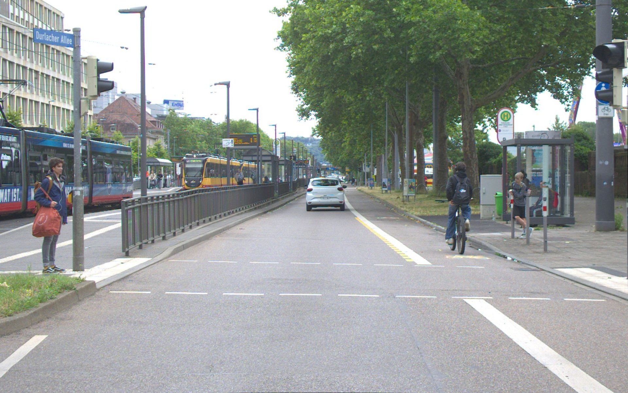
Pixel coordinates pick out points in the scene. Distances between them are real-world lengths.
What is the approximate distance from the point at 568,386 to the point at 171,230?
15.7m

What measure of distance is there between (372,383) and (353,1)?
1749 inches

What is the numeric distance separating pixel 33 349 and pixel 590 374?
4.59m

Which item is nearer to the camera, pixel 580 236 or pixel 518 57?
pixel 580 236

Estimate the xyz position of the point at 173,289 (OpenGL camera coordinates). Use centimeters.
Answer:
(-175, -122, -1417)

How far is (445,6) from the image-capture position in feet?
141

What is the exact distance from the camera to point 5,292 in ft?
37.9

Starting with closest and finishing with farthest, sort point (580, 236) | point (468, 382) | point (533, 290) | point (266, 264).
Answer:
point (468, 382)
point (533, 290)
point (266, 264)
point (580, 236)

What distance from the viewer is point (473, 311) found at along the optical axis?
12.4 m

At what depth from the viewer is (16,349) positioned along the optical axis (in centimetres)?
946

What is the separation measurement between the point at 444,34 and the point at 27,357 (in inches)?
1342

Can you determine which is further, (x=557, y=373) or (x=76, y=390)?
(x=557, y=373)

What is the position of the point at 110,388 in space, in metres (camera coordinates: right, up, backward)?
(-1.41, -1.37, -7.87)

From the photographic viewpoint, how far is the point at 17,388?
25.7ft

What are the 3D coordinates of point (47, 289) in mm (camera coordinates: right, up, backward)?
(-2905, -1060, -12323)

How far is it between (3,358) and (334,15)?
129 ft

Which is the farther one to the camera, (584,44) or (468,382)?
(584,44)

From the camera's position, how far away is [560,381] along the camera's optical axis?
839 centimetres

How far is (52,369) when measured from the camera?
858 centimetres

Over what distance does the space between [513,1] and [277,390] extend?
38.9 m

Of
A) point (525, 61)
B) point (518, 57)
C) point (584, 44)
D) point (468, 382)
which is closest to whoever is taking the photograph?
point (468, 382)

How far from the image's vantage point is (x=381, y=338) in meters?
10.4

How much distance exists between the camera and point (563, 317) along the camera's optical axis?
12.0 m
